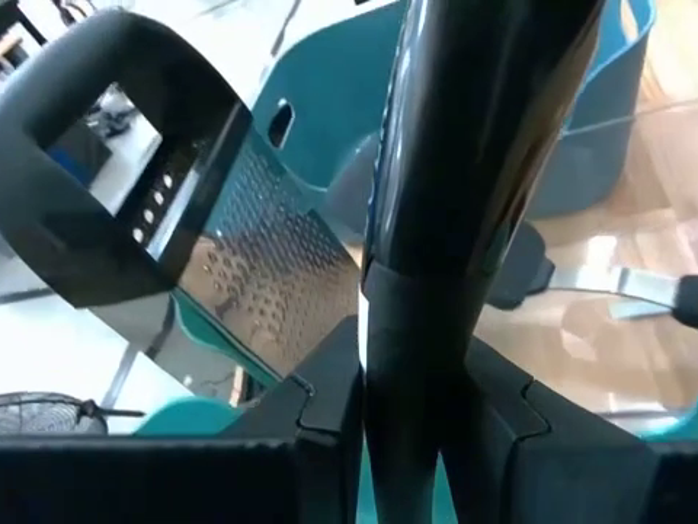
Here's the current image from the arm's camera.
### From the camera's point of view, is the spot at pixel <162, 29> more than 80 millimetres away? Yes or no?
Yes

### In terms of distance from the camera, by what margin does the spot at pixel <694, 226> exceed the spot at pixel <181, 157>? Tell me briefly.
The spot at pixel <694, 226> is farther by 77 millimetres.

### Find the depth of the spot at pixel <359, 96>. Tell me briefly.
It's roughly 470 millimetres from the lens.

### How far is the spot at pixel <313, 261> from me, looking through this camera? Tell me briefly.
Looks like 268 millimetres.

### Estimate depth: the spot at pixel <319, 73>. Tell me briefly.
448 millimetres, roughly.

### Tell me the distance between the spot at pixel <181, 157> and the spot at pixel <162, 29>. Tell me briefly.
It comes to 53 millimetres.

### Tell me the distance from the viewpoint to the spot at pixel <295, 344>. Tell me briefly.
It's about 240 millimetres away.

